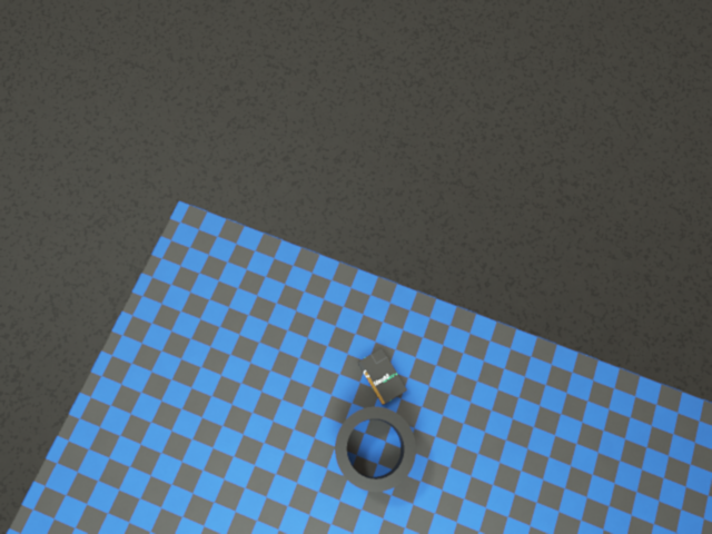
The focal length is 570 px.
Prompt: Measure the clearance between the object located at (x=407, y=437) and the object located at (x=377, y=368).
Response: 0.5 cm

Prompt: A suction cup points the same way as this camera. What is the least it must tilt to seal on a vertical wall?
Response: 73 deg

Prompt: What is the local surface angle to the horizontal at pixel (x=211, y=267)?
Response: 0 deg

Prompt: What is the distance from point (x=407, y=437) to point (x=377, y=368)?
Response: 10.8 cm

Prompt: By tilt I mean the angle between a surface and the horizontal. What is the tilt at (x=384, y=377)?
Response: 0 deg

